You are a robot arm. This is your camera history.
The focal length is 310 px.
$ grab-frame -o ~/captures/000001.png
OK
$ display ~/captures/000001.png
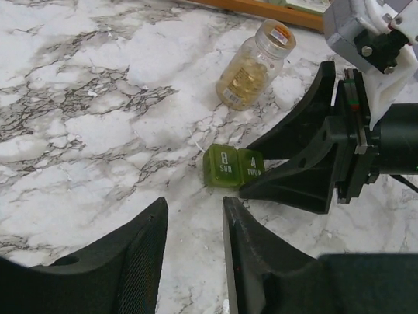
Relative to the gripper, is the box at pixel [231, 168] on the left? no
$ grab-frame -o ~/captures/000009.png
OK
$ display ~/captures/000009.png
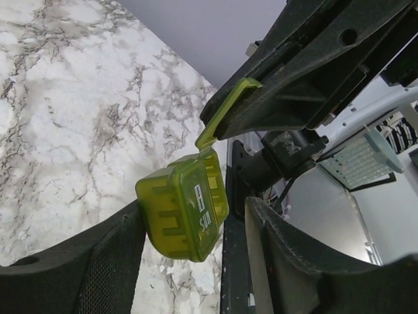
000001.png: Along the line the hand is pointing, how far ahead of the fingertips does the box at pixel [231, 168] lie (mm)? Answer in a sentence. The remaining forward travel before the fingers are even with the box at pixel [231, 168] is 100 millimeters.
